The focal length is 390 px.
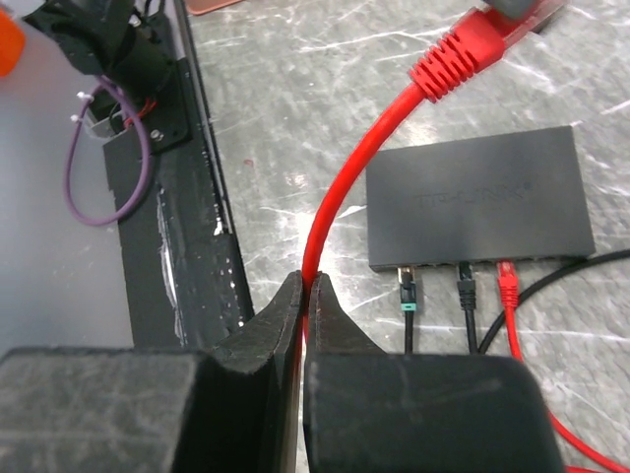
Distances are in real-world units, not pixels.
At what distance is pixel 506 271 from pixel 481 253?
0.073 feet

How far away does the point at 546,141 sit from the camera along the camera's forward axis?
0.291m

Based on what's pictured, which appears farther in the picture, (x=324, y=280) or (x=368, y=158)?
(x=324, y=280)

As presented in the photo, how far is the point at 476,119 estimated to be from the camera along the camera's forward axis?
13.32 inches

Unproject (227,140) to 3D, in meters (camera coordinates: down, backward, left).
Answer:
(-0.100, -0.413, 0.101)

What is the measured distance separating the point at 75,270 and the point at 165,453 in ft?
1.545

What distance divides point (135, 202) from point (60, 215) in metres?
0.113

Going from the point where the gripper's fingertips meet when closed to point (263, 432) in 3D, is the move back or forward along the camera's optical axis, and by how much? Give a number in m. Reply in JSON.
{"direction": "back", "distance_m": 0.087}

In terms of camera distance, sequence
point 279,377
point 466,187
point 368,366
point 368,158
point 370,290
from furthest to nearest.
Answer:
1. point 370,290
2. point 466,187
3. point 368,158
4. point 279,377
5. point 368,366

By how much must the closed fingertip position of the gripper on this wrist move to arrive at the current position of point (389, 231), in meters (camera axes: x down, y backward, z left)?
(-0.021, -0.160, -0.059)

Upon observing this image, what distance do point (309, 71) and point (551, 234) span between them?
27.9cm

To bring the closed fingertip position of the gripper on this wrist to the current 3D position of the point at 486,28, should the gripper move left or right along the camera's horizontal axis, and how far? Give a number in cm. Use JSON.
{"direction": "right", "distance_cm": 4.4}

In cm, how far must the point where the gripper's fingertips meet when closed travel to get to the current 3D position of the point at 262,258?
22.1

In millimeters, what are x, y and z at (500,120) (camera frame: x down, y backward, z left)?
(-98, -332, -154)

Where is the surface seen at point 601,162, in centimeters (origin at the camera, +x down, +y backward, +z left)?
(-5.6, -30.0, -21.9)

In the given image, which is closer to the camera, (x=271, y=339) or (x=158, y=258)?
(x=271, y=339)

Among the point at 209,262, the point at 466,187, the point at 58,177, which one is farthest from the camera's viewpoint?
the point at 58,177

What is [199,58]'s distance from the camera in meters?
0.459

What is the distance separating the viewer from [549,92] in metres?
0.326

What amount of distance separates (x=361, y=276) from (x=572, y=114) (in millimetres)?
219

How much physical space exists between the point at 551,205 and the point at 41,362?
31.2cm

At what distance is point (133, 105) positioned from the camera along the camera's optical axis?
440mm

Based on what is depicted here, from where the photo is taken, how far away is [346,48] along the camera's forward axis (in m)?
0.400

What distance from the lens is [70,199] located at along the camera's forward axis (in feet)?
1.486

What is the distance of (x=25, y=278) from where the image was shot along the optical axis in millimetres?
442

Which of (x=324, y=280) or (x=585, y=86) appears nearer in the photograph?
(x=324, y=280)

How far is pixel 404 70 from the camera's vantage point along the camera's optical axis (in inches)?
14.67
